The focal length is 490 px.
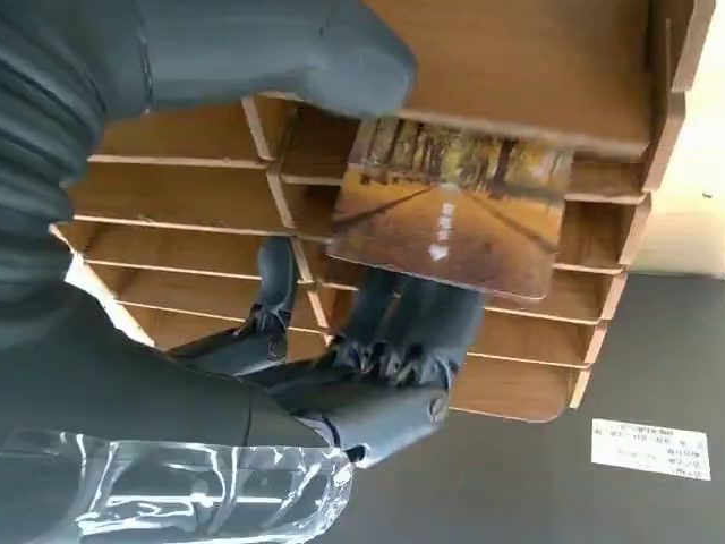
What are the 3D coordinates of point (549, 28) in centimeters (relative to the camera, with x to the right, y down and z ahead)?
(4.7, -6.1, 11.9)

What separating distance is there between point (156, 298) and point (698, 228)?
0.329 metres

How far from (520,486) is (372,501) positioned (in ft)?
0.313

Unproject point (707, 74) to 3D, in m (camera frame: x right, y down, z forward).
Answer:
(0.153, -0.088, 0.203)

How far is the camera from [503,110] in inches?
4.61

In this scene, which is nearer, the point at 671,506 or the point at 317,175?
the point at 317,175

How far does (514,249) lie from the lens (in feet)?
0.405

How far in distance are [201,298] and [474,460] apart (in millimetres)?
201

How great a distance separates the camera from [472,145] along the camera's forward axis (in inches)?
4.97

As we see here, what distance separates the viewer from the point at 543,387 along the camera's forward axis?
0.207m

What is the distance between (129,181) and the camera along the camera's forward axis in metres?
0.190

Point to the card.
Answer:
(449, 209)

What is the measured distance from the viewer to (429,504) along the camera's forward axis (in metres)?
0.304

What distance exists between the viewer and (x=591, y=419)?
0.305m

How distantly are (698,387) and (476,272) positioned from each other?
10.41 inches

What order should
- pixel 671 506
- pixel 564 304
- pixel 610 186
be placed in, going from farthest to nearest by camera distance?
pixel 671 506 > pixel 564 304 > pixel 610 186

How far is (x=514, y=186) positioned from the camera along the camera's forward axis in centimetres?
12.3

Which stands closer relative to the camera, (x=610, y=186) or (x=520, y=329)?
(x=610, y=186)
